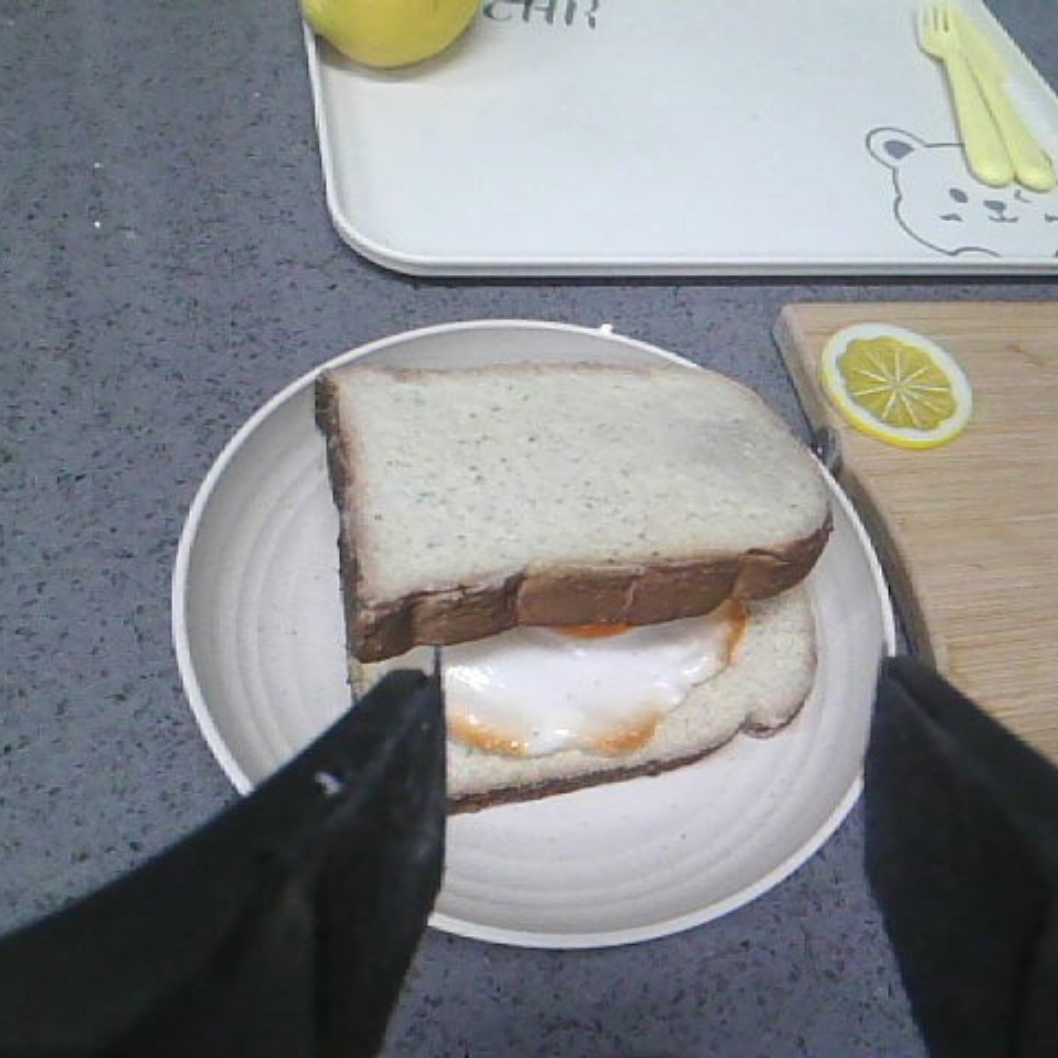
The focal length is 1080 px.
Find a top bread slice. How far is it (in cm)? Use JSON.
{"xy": [514, 494], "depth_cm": 28.7}
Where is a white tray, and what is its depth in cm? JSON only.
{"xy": [589, 137], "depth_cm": 47.4}
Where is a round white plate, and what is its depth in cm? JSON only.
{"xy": [642, 858], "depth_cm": 27.9}
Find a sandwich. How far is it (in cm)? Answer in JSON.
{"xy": [598, 534], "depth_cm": 28.3}
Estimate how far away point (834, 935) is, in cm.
28.5
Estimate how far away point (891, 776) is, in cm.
10.6
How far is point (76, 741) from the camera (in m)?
0.270
